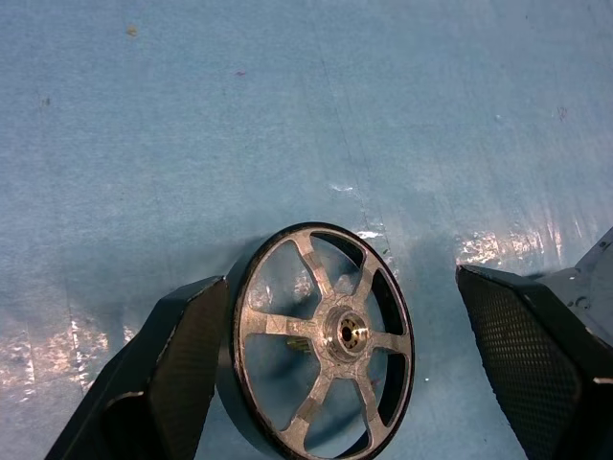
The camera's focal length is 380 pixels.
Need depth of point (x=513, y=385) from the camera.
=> 7.9 cm
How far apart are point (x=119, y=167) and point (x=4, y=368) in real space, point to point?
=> 7.7 cm
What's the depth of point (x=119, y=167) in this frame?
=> 14.5 cm
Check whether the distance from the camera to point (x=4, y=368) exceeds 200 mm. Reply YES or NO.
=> NO
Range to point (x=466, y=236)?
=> 21.5 cm
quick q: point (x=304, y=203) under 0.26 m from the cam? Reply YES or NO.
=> YES
